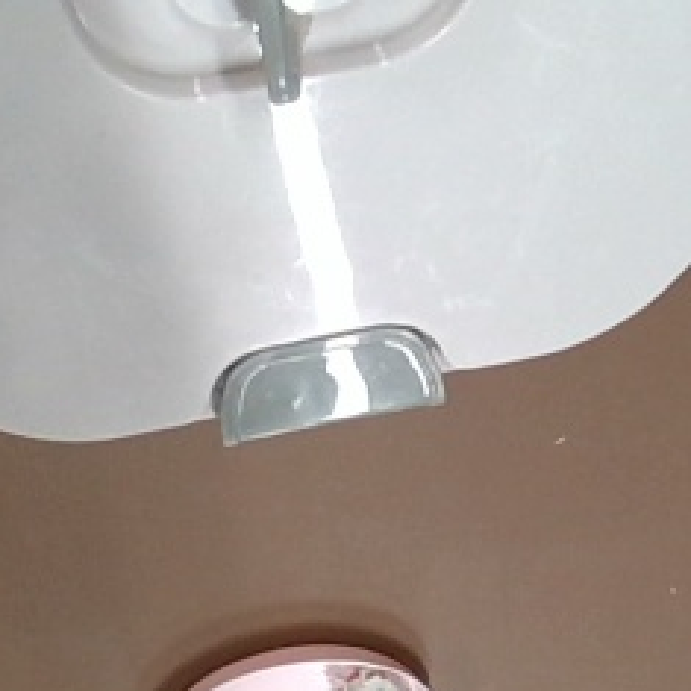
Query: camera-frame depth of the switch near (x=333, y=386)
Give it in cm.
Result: 31.6 cm
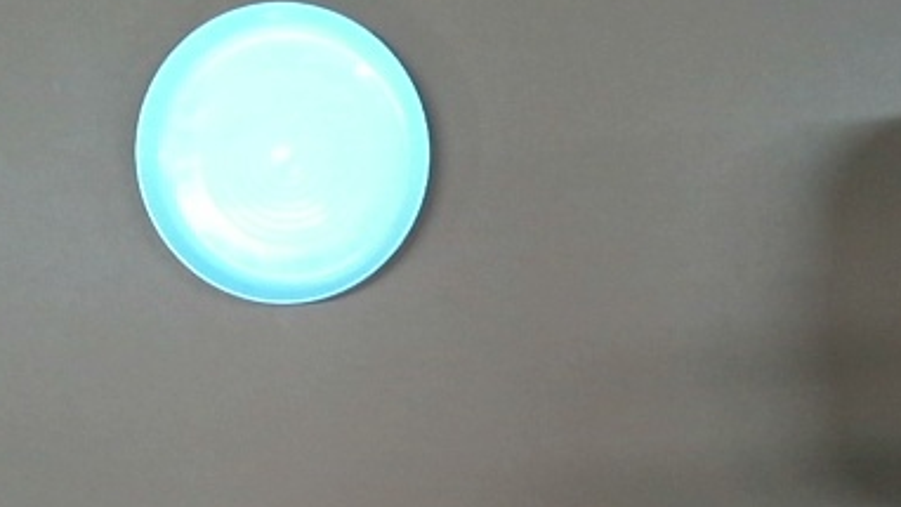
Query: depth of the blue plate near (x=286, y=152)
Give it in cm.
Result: 58.5 cm
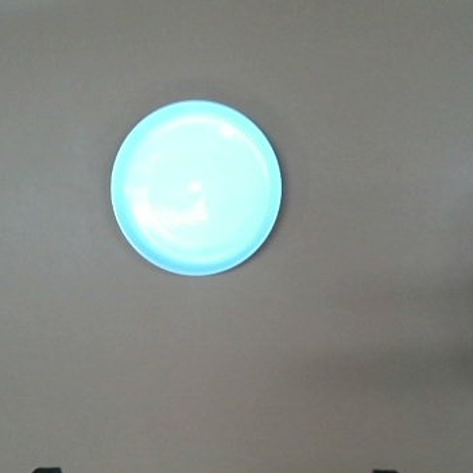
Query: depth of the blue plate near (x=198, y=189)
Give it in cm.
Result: 57.7 cm
